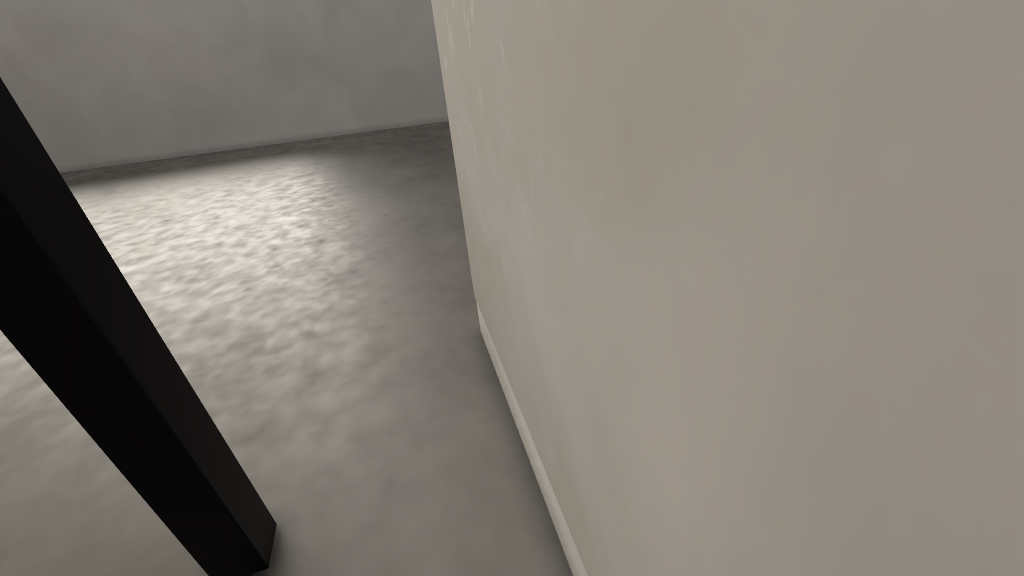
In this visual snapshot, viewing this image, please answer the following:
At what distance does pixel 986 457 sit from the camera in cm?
7.9

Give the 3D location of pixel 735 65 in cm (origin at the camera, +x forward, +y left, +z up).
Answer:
(11.6, -5.9, 5.9)

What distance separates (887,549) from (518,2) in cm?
30.0

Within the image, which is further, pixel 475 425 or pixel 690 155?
pixel 475 425

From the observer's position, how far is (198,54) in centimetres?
256.2

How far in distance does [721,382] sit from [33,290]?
1.508ft

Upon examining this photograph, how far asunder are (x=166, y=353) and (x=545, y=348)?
1.209 feet

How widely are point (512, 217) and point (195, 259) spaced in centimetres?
138.2

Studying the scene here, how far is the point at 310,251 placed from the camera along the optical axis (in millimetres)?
1347

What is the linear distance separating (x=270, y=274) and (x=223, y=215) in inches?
27.55

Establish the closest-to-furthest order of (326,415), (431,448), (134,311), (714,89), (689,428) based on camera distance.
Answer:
(714,89) → (689,428) → (134,311) → (431,448) → (326,415)

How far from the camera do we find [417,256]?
1.257m

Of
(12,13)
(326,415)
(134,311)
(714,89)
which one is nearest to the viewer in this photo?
(714,89)

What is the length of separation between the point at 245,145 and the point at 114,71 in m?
0.710

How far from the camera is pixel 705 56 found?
4.96 inches

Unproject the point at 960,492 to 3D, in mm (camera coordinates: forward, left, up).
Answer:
(85, -87, -40)

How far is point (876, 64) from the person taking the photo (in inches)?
3.28

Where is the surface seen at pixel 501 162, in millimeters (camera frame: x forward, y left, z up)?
(398, 10, 114)

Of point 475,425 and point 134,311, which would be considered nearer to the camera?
point 134,311

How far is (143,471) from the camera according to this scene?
1.383ft

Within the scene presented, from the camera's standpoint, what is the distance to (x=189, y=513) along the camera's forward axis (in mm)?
461

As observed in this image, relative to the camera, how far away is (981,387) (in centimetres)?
7.8

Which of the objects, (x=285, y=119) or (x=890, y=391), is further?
(x=285, y=119)
